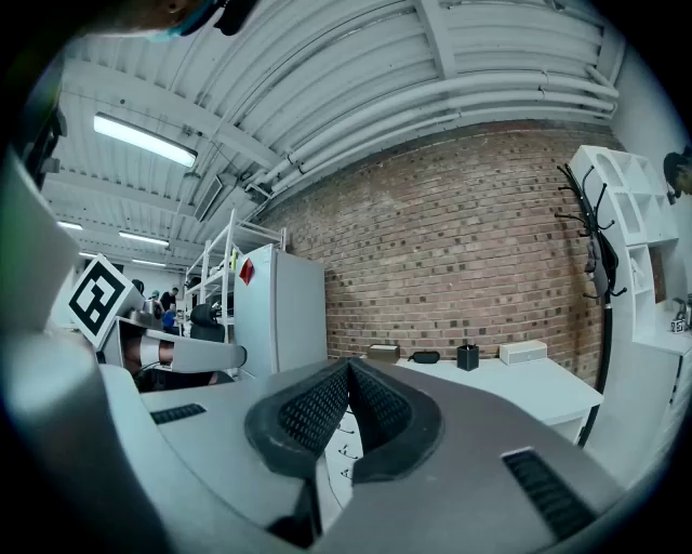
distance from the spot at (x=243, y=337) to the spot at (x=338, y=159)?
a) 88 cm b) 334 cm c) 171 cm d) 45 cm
c
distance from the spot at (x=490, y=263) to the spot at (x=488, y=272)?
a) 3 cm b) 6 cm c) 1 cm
b
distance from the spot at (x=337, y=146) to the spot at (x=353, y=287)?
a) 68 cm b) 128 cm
b
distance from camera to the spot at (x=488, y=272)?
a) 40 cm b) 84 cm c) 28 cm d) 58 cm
b
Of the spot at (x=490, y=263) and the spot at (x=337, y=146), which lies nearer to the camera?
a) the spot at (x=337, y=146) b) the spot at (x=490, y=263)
b
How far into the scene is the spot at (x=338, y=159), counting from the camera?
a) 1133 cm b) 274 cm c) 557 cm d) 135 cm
d
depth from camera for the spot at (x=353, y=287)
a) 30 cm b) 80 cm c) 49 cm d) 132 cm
d
